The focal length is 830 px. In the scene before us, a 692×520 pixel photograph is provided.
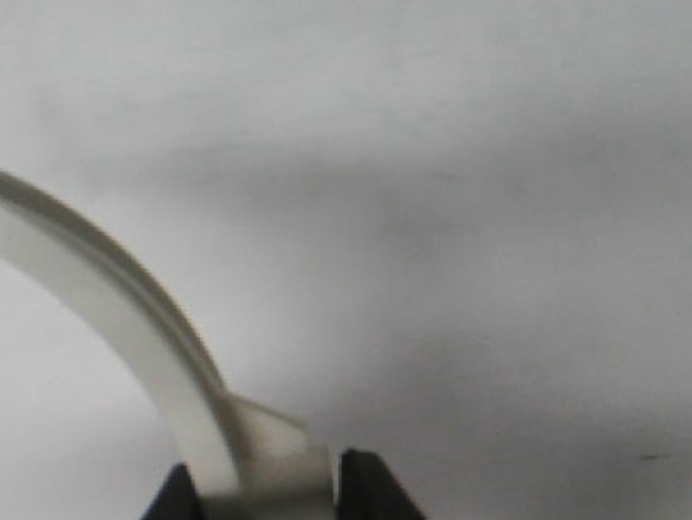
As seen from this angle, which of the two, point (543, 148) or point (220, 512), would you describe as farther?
point (543, 148)

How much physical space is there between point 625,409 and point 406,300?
0.217 ft

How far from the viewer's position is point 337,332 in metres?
0.224

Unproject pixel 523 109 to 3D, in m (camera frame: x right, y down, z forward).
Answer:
(0.047, -0.040, 0.229)

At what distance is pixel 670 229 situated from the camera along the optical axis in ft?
0.769

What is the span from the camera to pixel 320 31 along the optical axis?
0.729 feet

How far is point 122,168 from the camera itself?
0.710 feet

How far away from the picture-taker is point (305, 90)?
0.222m

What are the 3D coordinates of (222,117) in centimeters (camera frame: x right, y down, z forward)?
(-3.3, -3.7, 21.9)

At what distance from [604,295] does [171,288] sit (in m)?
0.116

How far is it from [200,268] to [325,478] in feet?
0.391

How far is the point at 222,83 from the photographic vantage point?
21.9 cm

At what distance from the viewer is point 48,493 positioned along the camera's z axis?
215mm

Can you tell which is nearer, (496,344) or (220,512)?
(220,512)

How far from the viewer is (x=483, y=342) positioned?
229mm

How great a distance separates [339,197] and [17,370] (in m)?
0.097

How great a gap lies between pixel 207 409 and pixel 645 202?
0.168 m

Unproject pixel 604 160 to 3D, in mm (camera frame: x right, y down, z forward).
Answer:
(68, -26, 232)

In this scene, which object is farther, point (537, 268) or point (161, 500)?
point (537, 268)

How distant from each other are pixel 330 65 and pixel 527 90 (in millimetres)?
52

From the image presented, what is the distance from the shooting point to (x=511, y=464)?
22.9 centimetres
